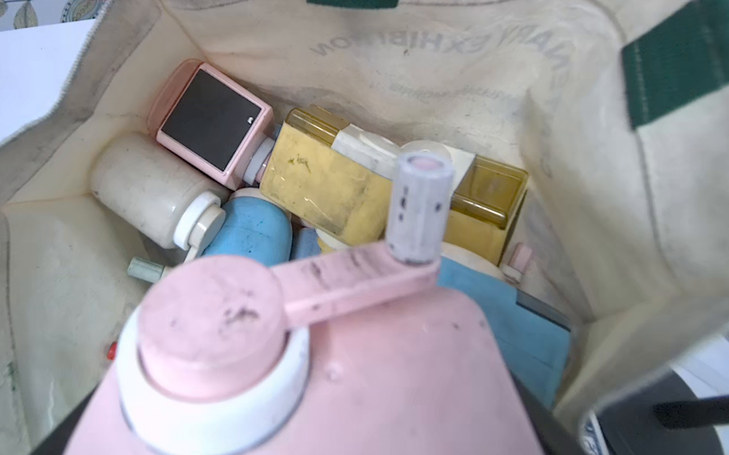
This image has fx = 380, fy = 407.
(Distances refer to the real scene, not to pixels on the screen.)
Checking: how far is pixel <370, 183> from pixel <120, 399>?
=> 182 millimeters
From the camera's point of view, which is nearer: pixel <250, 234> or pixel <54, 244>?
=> pixel <54, 244>
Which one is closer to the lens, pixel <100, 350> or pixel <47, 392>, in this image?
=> pixel <47, 392>
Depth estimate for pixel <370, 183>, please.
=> 236 millimeters
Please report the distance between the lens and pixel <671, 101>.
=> 155 millimeters
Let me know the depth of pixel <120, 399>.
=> 69 millimeters
